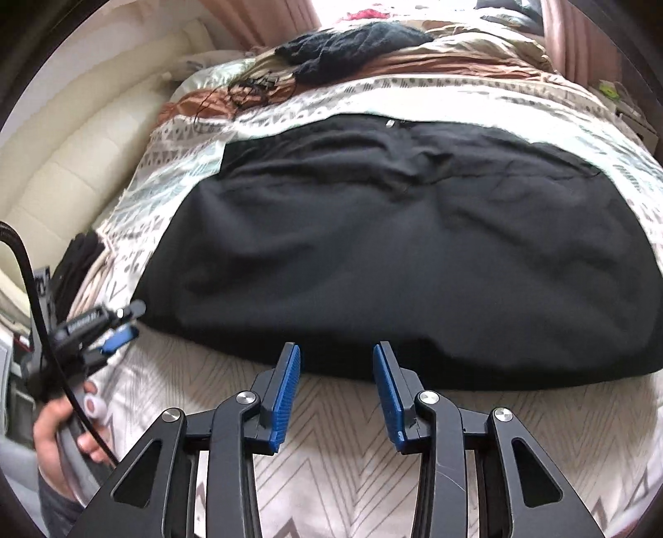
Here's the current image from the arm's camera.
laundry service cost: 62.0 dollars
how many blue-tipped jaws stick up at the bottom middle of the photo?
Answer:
two
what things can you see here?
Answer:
a bed, black cloth, patterned bedding, a dark knitted garment, pink curtains, a hand holding a gripper
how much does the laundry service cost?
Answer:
the laundry service costs 62.0 dollars.
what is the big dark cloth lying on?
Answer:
it's lying on a bed with patterned bedding.
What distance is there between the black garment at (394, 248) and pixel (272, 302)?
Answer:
103 millimeters.
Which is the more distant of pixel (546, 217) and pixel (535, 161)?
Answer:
Pixel (535, 161).
